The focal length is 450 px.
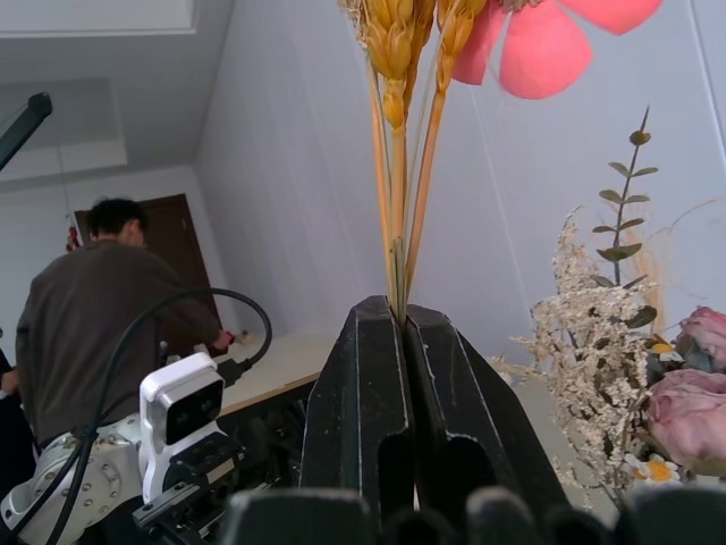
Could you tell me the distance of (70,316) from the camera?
1.07m

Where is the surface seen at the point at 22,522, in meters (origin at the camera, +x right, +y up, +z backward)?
(-0.226, -0.169, -0.299)

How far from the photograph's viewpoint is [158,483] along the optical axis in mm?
292

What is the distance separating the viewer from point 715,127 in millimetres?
551

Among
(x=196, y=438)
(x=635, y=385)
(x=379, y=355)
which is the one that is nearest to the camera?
(x=379, y=355)

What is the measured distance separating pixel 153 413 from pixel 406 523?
271mm

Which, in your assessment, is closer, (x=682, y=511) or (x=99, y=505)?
(x=682, y=511)

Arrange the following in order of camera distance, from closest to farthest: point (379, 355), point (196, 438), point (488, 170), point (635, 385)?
point (379, 355), point (635, 385), point (196, 438), point (488, 170)

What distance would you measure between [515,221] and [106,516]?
2.661 ft

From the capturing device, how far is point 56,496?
31.0 centimetres

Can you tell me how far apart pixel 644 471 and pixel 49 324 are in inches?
48.48

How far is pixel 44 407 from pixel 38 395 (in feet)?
0.12

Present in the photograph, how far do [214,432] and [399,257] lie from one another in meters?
0.28

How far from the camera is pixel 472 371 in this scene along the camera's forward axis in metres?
0.07

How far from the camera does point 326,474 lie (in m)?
0.06

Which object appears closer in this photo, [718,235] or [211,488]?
[211,488]

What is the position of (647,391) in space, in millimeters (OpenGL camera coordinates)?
(136, -56, -207)

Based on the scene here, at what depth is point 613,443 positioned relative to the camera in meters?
0.22

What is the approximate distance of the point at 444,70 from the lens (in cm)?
10.3

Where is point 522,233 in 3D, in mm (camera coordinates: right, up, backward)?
(329, 77, -886)

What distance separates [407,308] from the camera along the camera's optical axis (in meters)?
0.09

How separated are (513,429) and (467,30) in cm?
8.5

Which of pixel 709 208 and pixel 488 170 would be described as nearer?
pixel 709 208
